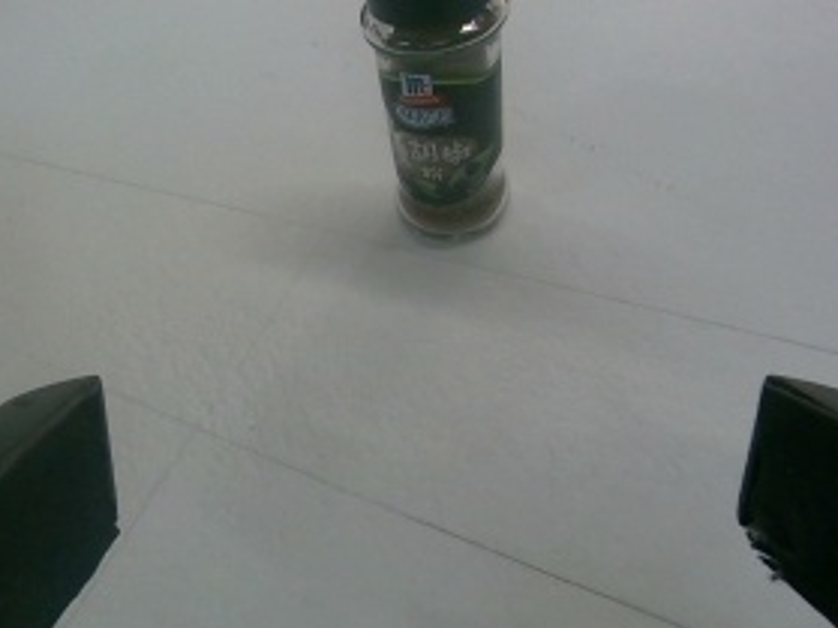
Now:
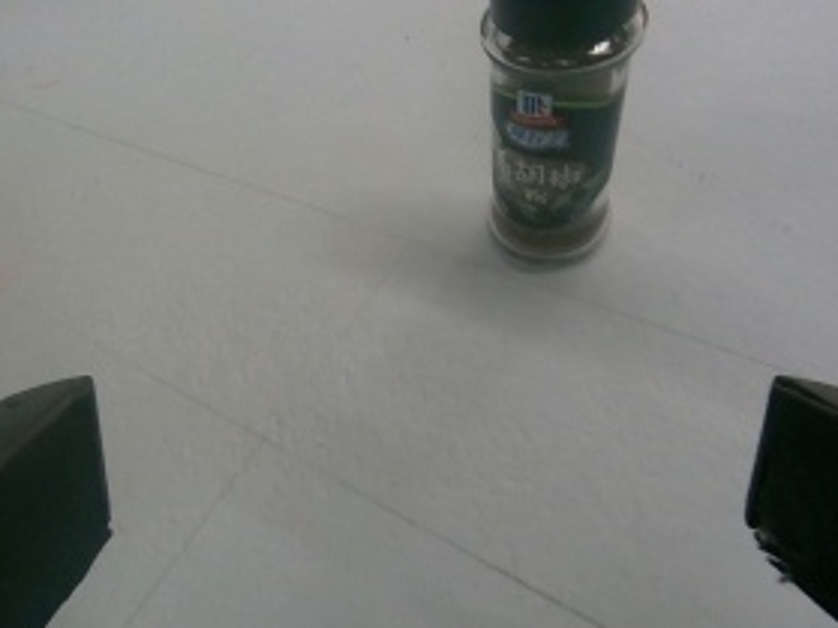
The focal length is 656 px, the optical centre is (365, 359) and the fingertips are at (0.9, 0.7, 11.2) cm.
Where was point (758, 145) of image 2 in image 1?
[640, 113]
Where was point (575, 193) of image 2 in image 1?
[468, 167]
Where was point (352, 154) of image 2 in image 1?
[268, 156]
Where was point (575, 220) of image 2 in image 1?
[474, 194]
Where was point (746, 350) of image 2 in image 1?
[640, 299]
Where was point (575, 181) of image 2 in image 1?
[466, 156]
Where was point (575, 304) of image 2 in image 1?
[482, 274]
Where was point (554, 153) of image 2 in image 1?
[442, 130]
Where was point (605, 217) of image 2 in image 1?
[503, 190]
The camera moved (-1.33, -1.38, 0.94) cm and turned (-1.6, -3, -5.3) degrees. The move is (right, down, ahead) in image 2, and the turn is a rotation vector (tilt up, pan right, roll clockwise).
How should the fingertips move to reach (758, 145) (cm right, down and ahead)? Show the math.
In image 1: (640, 113)
Lens distortion: small
Corrected for the turn = (640, 113) rotated by (1.6, 3, 5.3) degrees = (708, 115)
Parallax in x = 708 - 758 = -50 px
Pixels from centre = 708 - 365 = 343 px
Depth = (focal length * move right - pixels from centre * move ahead) / parallax = (656 * (-1.33) - 343 * 0.94) / (-50) = (-872.48 - 322.42) / (-50) = -1194.9 / (-50) = 23.9 cm
Right of the camera: about 14.5 cm
Down from the camera: about -7.9 cm
Offset = (right, down, depth) - fingertips = (14.5, -7.9, 23.9) - (0.9, 0.7, 11.2) = (13.6, -8.6, 12.7) cm
Between the fingers? no
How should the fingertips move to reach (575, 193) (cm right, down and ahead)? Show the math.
In image 1: (468, 167)
Lens distortion: small
Corrected for the turn = (468, 167) rotated by (1.6, 3, 5.3) degrees = (523, 157)
Parallax in x = 523 - 575 = -52 px
Pixels from centre = 523 - 365 = 158 px
Depth = (focal length * move right - pixels from centre * move ahead) / parallax = (656 * (-1.33) - 158 * 0.94) / (-52) = (-872.48 - 148.52) / (-52) = -1021 / (-52) = 19.6 cm
Right of the camera = (x - centre x) * depth / focal length = (575 - 365) * 19.6 / 656 = 6.3 cm
Down from the camera = (y - centre y) * depth / focal length = (193 - 359) * 19.6 / 656 = -5.0 cm
Offset = (right, down, depth) - fingertips = (6.3, -5.0, 19.6) - (0.9, 0.7, 11.2) = (5.4, -5.7, 8.4) cm
Between the fingers? no
